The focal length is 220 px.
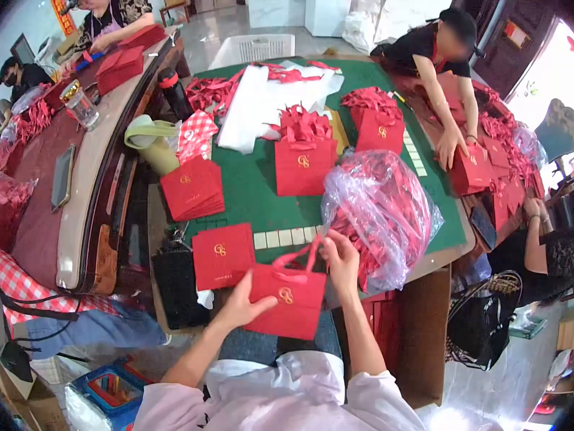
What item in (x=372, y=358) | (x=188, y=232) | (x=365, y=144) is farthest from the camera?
(x=365, y=144)

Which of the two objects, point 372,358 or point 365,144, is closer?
point 372,358

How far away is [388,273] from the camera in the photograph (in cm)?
44.8

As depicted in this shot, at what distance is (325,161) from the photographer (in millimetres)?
544

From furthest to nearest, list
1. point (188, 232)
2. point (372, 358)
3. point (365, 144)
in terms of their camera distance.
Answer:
point (365, 144) → point (188, 232) → point (372, 358)

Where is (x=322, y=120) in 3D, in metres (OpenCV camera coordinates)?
(0.100, -0.267, 0.580)

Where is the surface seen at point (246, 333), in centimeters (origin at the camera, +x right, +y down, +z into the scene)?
(-11.1, 32.3, 53.9)

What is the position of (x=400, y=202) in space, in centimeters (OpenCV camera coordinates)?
(26.9, -3.1, 47.5)

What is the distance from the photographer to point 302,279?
405mm

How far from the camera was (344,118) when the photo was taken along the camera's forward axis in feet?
2.233

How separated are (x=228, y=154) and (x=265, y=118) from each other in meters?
0.165

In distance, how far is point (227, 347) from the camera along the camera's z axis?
20.64 inches

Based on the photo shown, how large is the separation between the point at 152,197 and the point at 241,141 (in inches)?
12.35

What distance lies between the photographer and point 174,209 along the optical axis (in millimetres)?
505

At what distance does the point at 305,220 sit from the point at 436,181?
1.459 ft

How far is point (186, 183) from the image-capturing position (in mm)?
526

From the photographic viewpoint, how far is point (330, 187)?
488 mm

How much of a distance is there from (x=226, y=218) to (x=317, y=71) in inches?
25.90

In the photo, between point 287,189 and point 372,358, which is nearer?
point 372,358

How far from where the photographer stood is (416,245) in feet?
1.447

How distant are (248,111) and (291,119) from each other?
16.6 centimetres

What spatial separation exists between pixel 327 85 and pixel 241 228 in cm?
59.6
